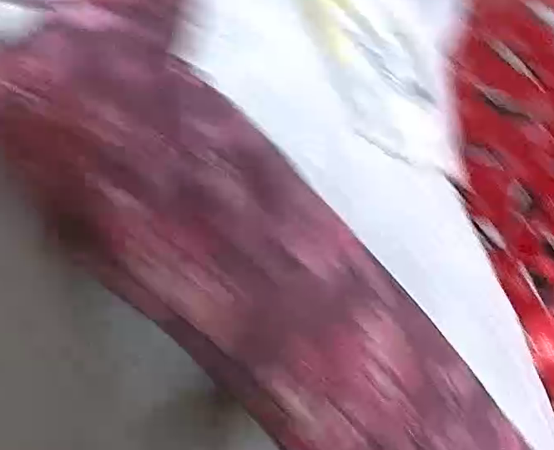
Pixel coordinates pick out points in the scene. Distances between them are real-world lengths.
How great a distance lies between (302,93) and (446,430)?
0.191 m

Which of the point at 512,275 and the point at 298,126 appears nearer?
the point at 298,126

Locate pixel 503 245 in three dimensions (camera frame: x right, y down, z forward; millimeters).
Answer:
(192, 9, 403)

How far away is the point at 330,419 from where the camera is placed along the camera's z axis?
0.567ft

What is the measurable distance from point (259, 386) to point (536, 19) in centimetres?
35.5

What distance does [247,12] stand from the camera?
0.286 meters

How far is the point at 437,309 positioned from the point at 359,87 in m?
0.154

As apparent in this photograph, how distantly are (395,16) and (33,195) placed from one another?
31.2 cm

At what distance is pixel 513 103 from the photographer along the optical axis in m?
0.366

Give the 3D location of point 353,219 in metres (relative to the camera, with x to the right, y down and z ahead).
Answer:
(0.039, -0.004, 0.262)

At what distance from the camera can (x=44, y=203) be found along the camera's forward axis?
0.144 metres

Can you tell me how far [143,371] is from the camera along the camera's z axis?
0.142 meters

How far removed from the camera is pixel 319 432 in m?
0.169

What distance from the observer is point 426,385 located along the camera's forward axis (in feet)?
0.708

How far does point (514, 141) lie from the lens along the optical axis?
37.5 centimetres

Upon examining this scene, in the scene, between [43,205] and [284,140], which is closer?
[43,205]

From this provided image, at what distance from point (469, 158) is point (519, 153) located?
43 millimetres

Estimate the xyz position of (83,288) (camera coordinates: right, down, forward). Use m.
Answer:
(-0.057, 0.017, 0.141)

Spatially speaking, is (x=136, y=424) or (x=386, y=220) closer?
(x=136, y=424)

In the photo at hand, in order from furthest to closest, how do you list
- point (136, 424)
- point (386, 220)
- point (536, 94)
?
point (536, 94)
point (386, 220)
point (136, 424)

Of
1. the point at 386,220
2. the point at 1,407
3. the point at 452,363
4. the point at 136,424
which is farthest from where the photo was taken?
the point at 386,220

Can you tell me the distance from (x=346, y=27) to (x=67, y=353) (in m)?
0.306

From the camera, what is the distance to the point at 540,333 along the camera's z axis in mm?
403
